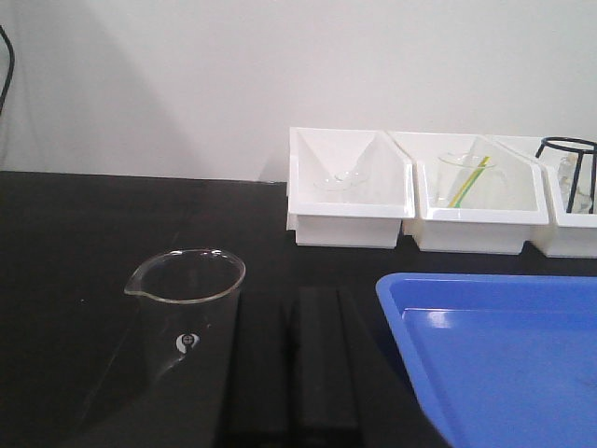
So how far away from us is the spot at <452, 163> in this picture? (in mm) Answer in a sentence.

The spot at <452, 163> sits 627 millimetres from the camera.

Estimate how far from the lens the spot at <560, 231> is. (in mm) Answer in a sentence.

The spot at <560, 231> sits 573 millimetres from the camera.

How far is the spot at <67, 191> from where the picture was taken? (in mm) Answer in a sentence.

The range from the camera to the spot at <67, 191> is 755 millimetres.

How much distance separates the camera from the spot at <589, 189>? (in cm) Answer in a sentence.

The spot at <589, 189> is at a depth of 68.3 centimetres.

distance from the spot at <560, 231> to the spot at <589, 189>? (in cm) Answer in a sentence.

Measured point to point, the spot at <560, 231> and the spot at <589, 189> are 16.3 centimetres apart.

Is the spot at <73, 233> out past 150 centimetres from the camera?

no

